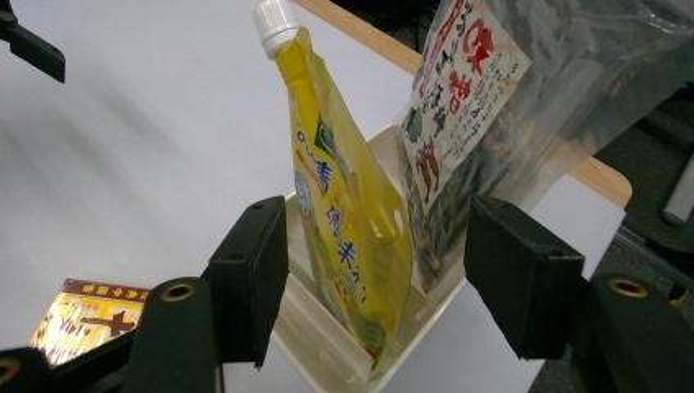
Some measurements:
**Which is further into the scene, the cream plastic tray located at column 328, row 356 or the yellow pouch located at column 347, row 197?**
The cream plastic tray is further.

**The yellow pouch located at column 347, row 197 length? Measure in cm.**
around 15.1 cm

